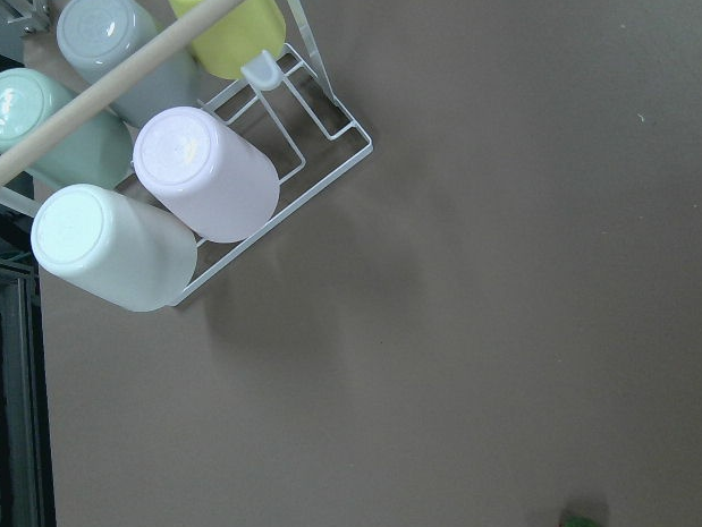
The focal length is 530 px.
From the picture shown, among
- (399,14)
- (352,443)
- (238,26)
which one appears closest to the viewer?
(238,26)

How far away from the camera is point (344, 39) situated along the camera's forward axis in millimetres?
488

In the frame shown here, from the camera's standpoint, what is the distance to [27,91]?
0.328 meters

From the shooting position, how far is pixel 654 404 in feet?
1.286

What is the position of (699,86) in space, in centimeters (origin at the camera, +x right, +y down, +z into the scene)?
(29.0, -14.7, 43.5)

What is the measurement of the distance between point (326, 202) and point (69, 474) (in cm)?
31.4

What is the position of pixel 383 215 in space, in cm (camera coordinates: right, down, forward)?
(2.8, -4.1, 45.0)

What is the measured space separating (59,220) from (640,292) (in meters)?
0.409

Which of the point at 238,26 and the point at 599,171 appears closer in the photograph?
the point at 238,26

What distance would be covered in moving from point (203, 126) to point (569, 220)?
0.964 ft

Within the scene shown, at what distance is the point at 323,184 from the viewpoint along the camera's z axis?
1.495 ft

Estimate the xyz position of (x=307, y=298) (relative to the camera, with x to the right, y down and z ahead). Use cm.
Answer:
(-3.6, 3.0, 44.4)

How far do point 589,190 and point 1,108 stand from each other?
42.6cm

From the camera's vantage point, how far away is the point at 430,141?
45.7 centimetres

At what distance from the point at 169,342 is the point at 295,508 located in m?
0.171

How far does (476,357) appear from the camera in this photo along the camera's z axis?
416 mm

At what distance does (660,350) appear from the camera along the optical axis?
0.399 meters

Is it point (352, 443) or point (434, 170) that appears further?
point (434, 170)

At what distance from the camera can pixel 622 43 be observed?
45.1cm

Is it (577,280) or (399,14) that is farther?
(399,14)

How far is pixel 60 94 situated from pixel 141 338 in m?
0.210

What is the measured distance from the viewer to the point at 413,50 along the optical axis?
0.476m

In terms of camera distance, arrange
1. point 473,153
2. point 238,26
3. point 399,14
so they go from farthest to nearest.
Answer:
point 399,14 → point 473,153 → point 238,26
